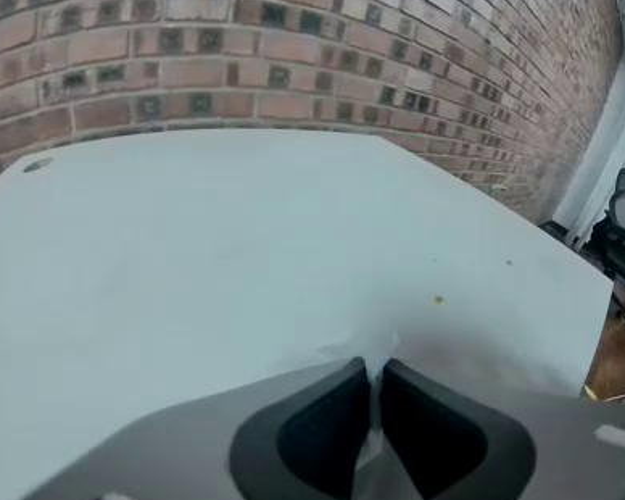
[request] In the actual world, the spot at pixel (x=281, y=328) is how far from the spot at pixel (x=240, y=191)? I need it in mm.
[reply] around 169 mm
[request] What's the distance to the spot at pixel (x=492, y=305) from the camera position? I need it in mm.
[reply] around 147 mm
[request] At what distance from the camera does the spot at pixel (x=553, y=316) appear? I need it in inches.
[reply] around 5.3 in
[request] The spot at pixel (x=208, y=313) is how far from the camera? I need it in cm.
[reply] around 13.5 cm
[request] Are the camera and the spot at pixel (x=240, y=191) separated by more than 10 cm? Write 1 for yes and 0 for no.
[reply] 1
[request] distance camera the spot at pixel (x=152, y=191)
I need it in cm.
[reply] around 24.0 cm
